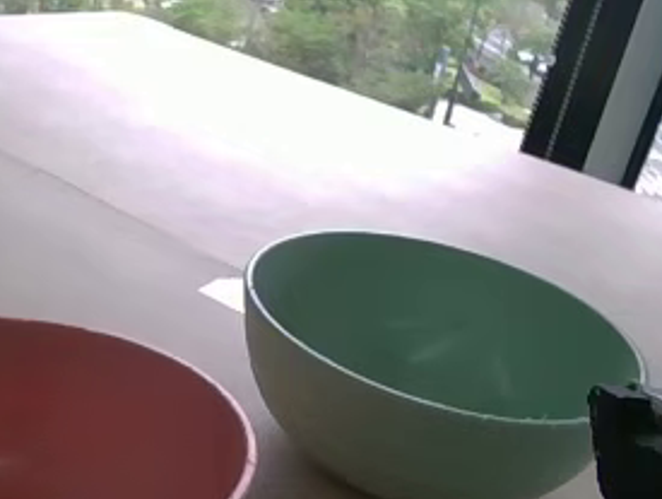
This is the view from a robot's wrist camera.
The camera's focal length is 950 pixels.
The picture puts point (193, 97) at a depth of 75.3 centimeters.
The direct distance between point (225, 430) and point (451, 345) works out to 15.5 centimeters.
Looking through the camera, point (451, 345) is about 37.7 centimeters away.
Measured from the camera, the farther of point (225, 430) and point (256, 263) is point (256, 263).
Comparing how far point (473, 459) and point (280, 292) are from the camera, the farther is point (280, 292).
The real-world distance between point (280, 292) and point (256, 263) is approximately 2.6 centimeters.
